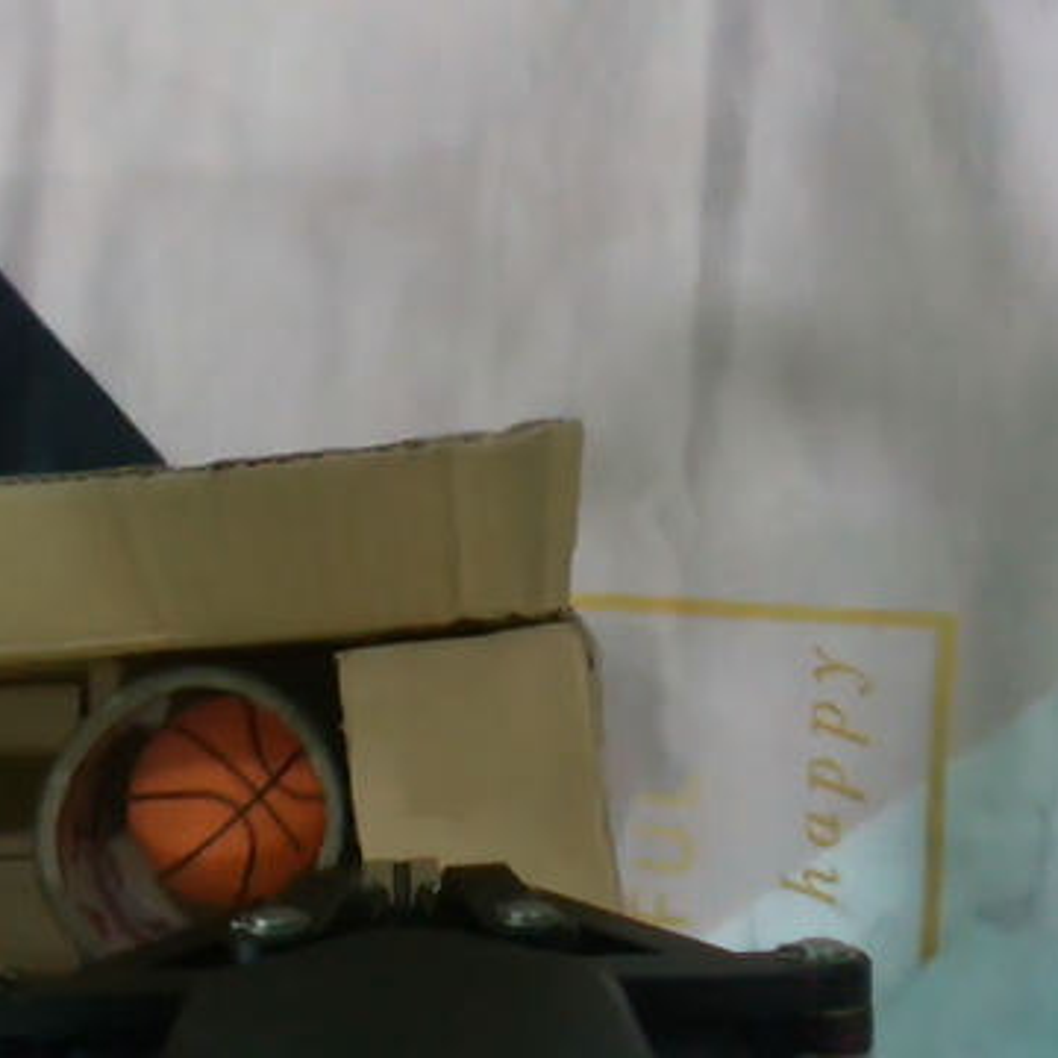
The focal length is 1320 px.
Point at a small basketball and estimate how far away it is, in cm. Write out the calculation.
Location: (224, 821)
Edges: (144, 855), (306, 754)
Size in the image = √((306 - 144)² + (855 - 754)²) = 191 px
Physical size ≈ 5.3 cm
Distance from the camera = focal length × physical size / size in the image = 1320 × 5.3 / 191 = 36.6 cm
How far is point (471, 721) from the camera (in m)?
0.281
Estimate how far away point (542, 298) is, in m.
0.433
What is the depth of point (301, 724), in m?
0.356
